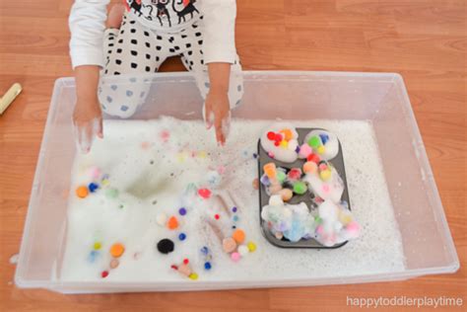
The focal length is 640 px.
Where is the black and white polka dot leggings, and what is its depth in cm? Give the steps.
Position in the image: (149, 59)
Opposite edges: (105, 65), (238, 60)
Size in pixels = sqrt((238 - 105)^2 + (65 - 60)^2) = 133 px
True size ≈ 28.8 cm
Distance from the camera = focal length * true size / size in pixels = 640 * 28.8 / 133 = 138.6 cm
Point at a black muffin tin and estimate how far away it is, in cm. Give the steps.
Position in the image: (297, 197)
Opposite edges: (291, 247), (303, 128)
Size in pixels = sqrt((303 - 291)^2 + (247 - 128)^2) = 120 px
True size ≈ 24.6 cm
Distance from the camera = focal length * true size / size in pixels = 640 * 24.6 / 120 = 131.2 cm
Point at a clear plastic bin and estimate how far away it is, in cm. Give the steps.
Position in the image: (259, 103)
Opposite edges: (34, 186), (425, 154)
Size in pixels = sqrt((425 - 34)^2 + (186 - 154)^2) = 392 px
True size ≈ 81.6 cm
Distance from the camera = focal length * true size / size in pixels = 640 * 81.6 / 392 = 133.2 cm
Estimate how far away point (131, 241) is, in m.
1.299
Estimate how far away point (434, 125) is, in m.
1.481
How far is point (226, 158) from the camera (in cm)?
140.3
